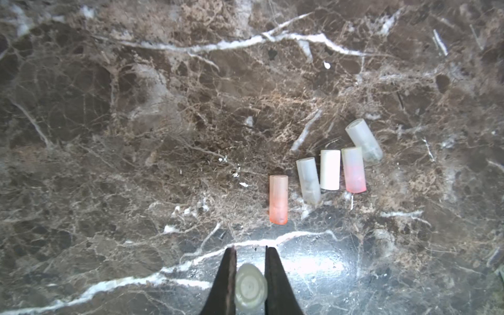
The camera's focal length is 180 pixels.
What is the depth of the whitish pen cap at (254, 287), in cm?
6.8
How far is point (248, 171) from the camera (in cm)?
15.0
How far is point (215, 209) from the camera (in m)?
0.148
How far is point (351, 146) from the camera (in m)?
0.162
